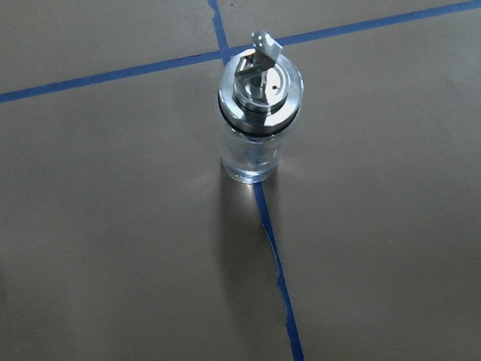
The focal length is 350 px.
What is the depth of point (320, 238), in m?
0.36
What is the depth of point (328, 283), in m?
0.35
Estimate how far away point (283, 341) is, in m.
0.34
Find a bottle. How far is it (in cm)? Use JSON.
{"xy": [261, 88], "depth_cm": 20.5}
